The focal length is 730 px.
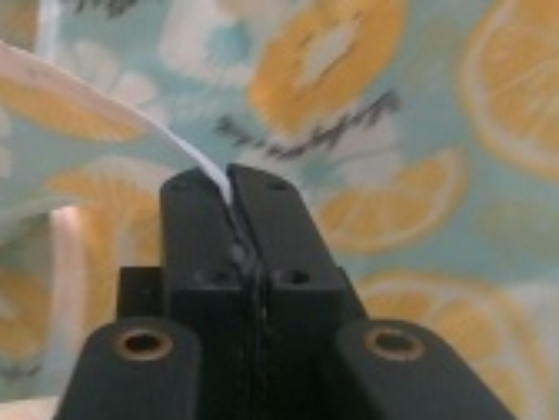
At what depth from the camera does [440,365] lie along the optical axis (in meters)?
0.073

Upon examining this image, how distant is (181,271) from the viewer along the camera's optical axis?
8.3 centimetres

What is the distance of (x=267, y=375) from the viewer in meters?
0.082

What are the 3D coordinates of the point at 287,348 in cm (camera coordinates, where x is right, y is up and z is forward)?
(0.1, -1.5, 8.1)

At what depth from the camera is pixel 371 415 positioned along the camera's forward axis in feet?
0.217

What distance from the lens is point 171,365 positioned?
0.068m

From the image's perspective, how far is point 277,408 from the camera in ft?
0.270

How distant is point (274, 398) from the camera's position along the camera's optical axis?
0.269 feet

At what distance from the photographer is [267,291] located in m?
0.082

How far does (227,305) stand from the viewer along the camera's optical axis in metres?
0.081
